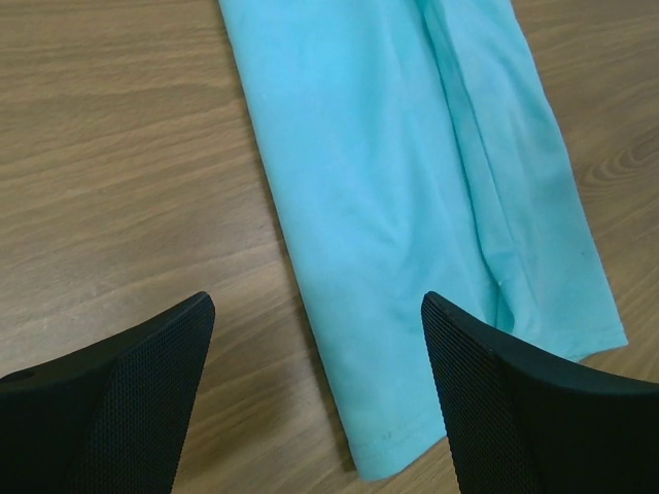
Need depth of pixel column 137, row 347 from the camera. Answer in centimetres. 9.4 cm
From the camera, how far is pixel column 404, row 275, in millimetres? 229 mm
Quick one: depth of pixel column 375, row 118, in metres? 0.242 m
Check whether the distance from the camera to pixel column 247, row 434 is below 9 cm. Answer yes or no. no
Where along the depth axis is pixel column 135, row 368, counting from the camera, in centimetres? 9.3 cm
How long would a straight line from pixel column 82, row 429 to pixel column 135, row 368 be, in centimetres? 2.0 cm
